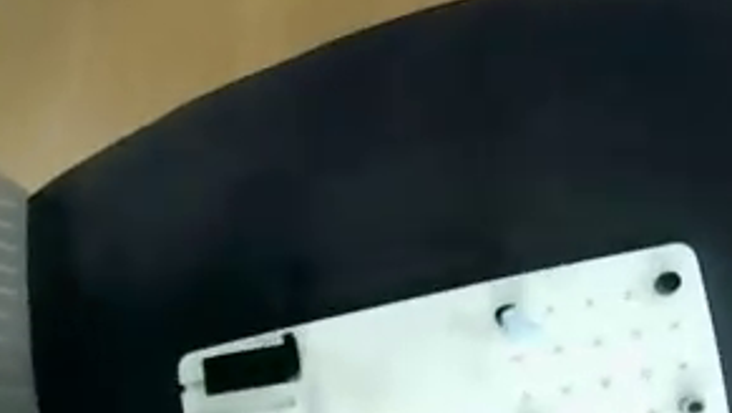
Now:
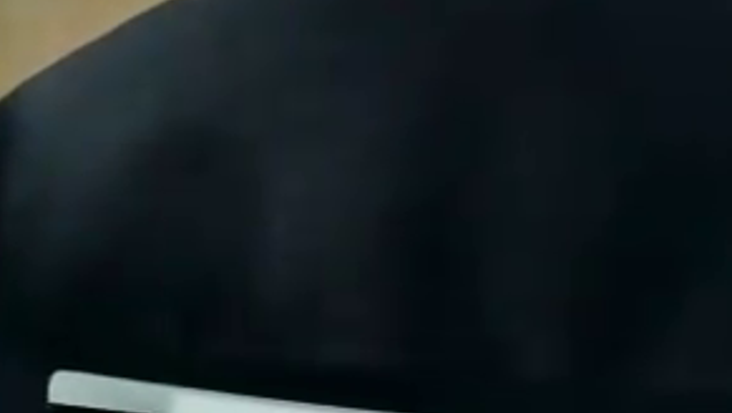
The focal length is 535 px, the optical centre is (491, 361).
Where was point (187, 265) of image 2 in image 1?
[290, 251]
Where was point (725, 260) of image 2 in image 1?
[596, 172]
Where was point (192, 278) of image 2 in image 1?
[297, 257]
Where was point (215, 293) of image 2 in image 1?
[317, 260]
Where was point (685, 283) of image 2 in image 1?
[580, 187]
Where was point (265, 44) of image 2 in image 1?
[306, 113]
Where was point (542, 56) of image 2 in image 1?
[480, 96]
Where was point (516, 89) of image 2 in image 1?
[471, 115]
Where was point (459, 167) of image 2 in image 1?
[452, 160]
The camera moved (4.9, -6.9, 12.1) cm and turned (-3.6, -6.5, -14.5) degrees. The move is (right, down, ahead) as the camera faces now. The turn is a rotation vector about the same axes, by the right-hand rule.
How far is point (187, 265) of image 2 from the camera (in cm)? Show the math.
In image 1: (290, 251)
Lens distortion: too large to triangulate
Estimated depth: about 16.6 cm
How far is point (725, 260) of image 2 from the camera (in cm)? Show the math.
In image 1: (596, 172)
Lens distortion: too large to triangulate
Estimated depth: about 12.8 cm
